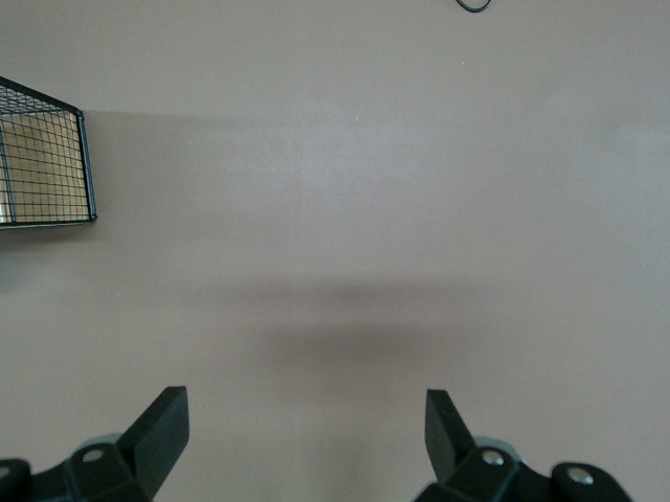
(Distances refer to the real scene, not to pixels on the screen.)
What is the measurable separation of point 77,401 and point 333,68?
620mm

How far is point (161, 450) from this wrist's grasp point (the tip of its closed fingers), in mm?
58

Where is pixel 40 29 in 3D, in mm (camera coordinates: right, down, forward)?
(-407, -306, 551)

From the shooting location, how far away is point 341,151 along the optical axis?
1.864 feet

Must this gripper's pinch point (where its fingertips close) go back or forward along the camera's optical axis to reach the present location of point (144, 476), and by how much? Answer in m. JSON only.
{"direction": "back", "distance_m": 0.047}

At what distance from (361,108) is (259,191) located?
18.5 cm

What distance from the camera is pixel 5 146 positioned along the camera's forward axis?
0.542 m

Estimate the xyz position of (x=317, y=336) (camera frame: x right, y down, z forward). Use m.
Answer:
(-0.029, 0.123, 0.598)

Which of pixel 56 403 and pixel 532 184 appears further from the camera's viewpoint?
pixel 56 403

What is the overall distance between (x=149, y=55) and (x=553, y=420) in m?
0.794

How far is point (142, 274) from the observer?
0.589 m

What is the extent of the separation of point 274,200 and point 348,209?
105 mm

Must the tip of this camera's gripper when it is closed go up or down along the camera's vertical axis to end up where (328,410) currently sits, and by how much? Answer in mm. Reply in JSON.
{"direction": "down", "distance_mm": 179}

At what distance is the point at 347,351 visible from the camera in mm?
600

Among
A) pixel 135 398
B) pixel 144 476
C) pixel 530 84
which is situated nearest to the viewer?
pixel 144 476

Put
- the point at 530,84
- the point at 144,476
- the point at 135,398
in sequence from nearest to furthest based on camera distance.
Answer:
1. the point at 144,476
2. the point at 530,84
3. the point at 135,398

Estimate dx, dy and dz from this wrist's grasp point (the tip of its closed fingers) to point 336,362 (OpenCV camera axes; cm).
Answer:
(0.9, 10.4, 43.8)

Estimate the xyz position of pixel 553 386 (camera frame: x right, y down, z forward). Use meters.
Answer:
(0.325, 0.202, 0.607)

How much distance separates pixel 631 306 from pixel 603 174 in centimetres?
20.1

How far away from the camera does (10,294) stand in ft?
1.943

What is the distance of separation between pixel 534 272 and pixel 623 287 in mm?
135

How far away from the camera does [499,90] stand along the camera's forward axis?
558 mm

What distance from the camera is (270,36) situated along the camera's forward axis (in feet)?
1.809

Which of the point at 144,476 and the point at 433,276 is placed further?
the point at 433,276

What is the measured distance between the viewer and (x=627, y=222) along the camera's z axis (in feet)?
1.896

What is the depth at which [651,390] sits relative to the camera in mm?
607

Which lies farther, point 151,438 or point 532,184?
point 532,184
